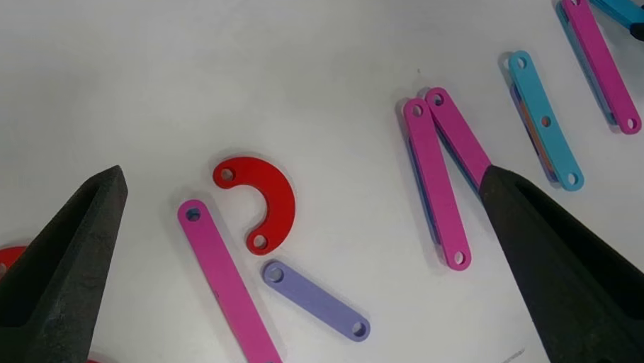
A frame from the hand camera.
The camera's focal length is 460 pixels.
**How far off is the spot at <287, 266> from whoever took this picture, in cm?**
30.8 centimetres

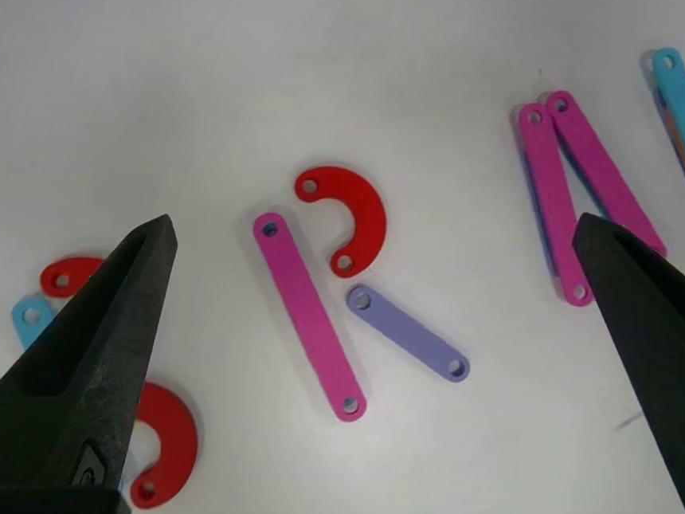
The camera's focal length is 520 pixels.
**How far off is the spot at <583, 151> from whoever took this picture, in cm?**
32.3 centimetres

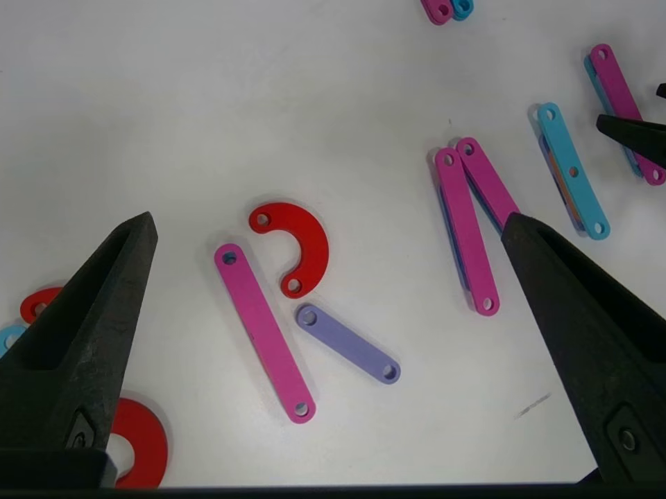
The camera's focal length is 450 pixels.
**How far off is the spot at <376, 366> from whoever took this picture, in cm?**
32.3 centimetres

